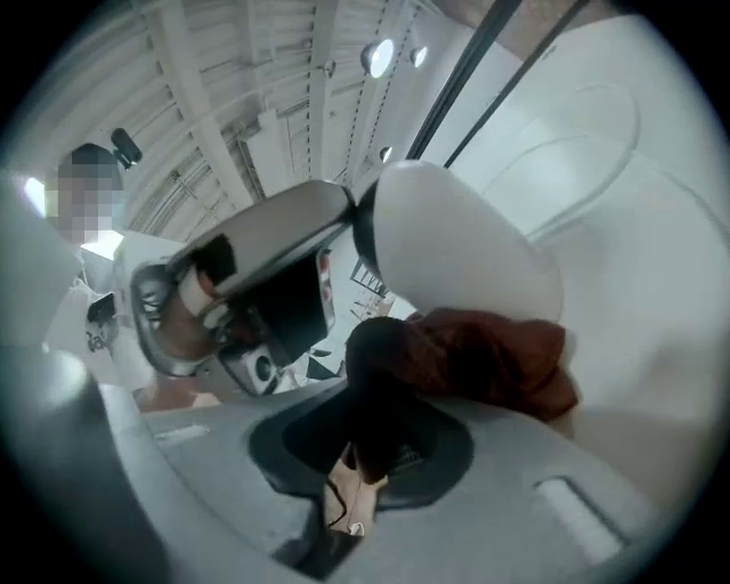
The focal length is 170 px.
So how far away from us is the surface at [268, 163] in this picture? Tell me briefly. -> About 1.81 m.
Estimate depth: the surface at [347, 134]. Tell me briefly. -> The camera is 3.46 m from the surface at [347, 134].
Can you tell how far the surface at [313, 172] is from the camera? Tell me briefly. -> The surface at [313, 172] sits about 3.35 m away.
